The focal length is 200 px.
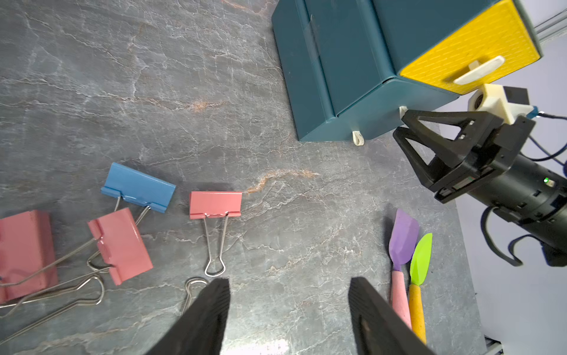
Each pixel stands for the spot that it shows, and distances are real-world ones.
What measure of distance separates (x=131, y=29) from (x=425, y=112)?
13.13 inches

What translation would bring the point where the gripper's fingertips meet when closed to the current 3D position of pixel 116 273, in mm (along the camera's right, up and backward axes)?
(-131, -20, -58)

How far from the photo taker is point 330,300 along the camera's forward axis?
0.873 ft

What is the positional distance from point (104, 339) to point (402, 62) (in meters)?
0.318

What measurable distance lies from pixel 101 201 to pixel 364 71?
0.870 ft

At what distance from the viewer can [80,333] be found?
147mm

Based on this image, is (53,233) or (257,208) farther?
(257,208)

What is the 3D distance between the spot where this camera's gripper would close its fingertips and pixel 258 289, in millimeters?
146

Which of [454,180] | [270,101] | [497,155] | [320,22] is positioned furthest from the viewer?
[270,101]

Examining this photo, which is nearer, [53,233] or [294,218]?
[53,233]

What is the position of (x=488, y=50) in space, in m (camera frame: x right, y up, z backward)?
(0.173, 0.099, -0.169)

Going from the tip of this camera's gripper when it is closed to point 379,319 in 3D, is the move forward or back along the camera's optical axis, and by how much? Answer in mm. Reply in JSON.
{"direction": "back", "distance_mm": 29}

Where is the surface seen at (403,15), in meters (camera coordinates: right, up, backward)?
(0.098, 0.124, -0.165)

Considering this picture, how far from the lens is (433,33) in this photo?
150 mm

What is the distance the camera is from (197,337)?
69 mm

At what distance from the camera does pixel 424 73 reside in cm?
18.4

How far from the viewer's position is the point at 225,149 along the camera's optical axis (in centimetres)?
24.0

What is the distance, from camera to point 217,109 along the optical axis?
0.246 metres

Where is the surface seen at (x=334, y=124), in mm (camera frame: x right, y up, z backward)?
(64, 61, -259)

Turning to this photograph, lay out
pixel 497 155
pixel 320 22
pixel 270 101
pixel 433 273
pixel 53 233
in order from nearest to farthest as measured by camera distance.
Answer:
pixel 53 233, pixel 497 155, pixel 320 22, pixel 270 101, pixel 433 273

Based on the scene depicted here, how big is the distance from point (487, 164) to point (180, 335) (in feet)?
0.864

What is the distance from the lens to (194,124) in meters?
0.228

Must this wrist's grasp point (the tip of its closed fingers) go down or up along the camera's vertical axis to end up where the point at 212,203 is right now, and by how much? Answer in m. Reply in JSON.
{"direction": "up", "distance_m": 0.023}

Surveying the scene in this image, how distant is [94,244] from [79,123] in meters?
0.100

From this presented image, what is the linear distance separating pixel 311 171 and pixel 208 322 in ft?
0.804

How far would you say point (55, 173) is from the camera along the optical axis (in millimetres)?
160

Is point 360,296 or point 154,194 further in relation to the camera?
point 154,194
